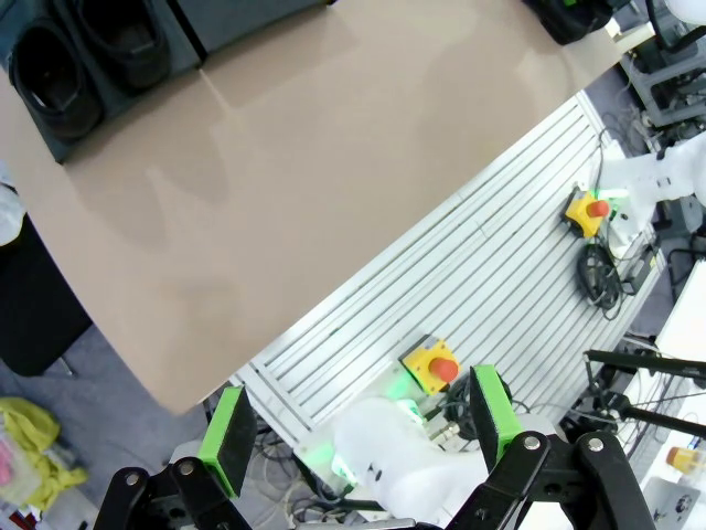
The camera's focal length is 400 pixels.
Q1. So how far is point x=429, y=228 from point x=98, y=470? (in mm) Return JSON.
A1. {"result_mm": 1466}

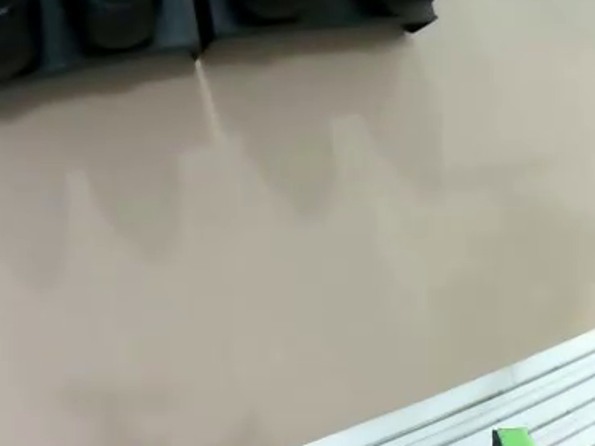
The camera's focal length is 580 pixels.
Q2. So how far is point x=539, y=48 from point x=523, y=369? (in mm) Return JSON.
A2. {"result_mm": 392}

